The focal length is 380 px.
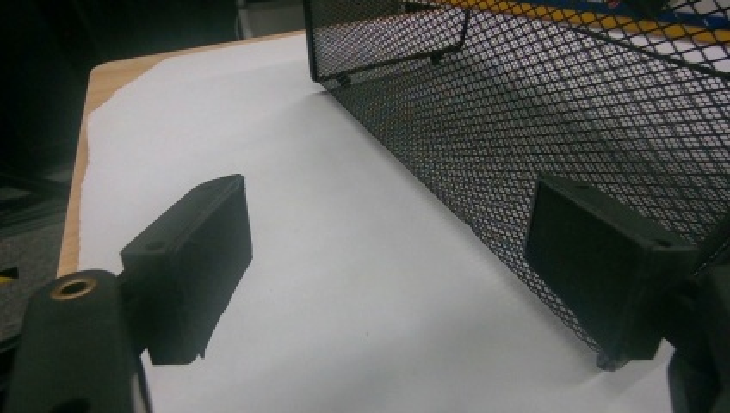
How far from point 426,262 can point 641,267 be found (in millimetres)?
132

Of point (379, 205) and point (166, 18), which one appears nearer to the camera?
point (379, 205)

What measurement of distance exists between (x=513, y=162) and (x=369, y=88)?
0.513ft

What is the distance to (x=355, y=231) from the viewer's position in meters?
0.22

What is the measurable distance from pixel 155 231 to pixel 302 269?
12.6 centimetres

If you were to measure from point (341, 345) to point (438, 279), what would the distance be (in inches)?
2.36

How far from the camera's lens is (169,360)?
7.5cm

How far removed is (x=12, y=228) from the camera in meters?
1.18

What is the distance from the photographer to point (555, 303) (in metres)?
0.18

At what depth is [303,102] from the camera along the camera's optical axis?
1.112 feet

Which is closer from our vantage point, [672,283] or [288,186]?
[672,283]

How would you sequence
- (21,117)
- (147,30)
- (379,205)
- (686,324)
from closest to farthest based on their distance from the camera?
(686,324) < (379,205) < (21,117) < (147,30)

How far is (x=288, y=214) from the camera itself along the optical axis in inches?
9.06

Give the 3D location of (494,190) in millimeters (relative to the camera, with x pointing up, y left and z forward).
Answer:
(11, -84, 243)

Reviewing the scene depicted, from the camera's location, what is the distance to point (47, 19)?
1114mm

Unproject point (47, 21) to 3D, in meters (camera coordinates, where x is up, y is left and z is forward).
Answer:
(0.557, 0.955, 1.116)

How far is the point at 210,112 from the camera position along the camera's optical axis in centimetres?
32.7

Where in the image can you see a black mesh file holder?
[534,110]
